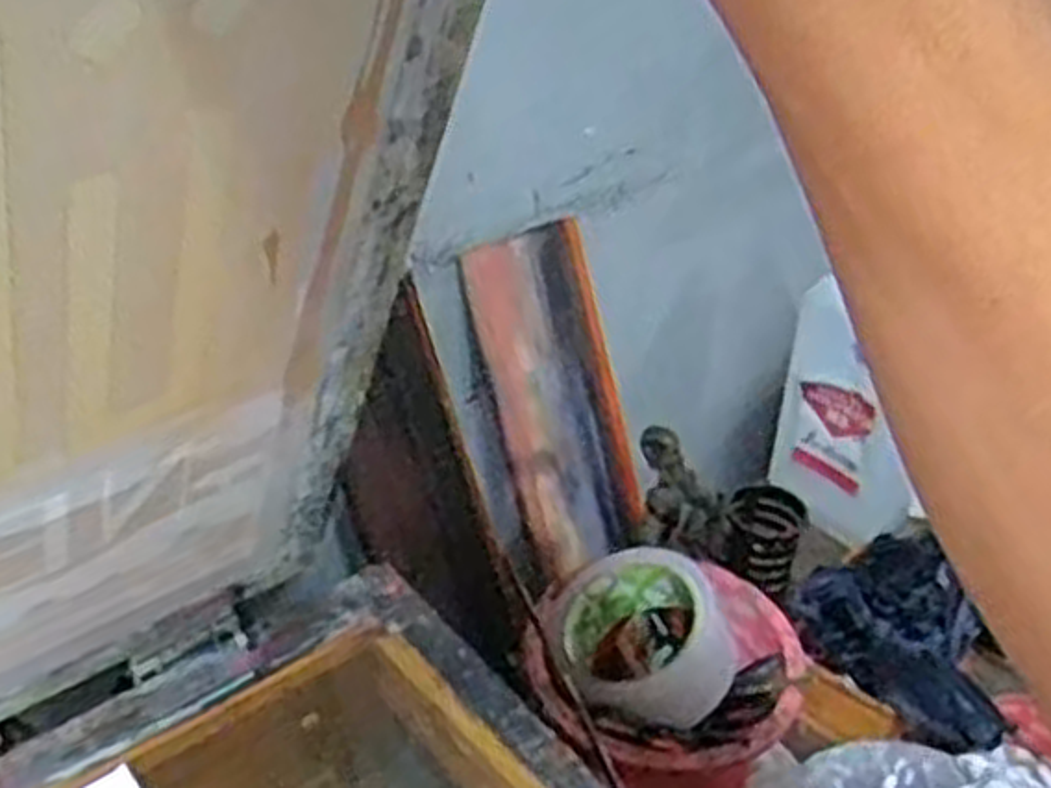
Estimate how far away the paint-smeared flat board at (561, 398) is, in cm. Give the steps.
Endpoints: (510, 236), (589, 561)
Real size ≈ 21.7 cm
Size in pixels = sqrt((589 - 510)^2 + (561 - 236)^2) = 334 px
Focal length ≈ 1310 px
Depth = focal length * real size / size in pixels = 1310 * 21.7 / 334 = 85.1 cm
